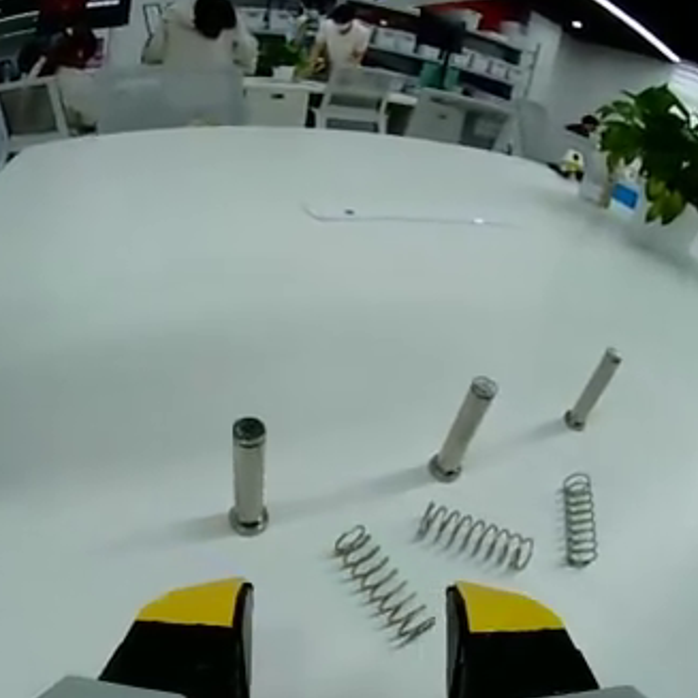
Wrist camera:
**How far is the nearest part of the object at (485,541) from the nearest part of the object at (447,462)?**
16 mm

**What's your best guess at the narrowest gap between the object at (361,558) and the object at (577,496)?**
80 mm

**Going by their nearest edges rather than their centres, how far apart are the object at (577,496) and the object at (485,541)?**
18 mm

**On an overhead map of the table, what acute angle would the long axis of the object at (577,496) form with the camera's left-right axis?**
74 deg

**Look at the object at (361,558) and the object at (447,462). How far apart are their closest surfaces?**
49 mm

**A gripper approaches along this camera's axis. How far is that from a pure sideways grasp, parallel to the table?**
36 deg

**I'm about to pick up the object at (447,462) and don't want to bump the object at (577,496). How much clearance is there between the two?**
61 mm

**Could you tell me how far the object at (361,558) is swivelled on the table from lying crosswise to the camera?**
57 deg

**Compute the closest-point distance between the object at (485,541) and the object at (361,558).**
21 mm

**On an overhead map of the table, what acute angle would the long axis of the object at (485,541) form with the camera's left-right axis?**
20 deg

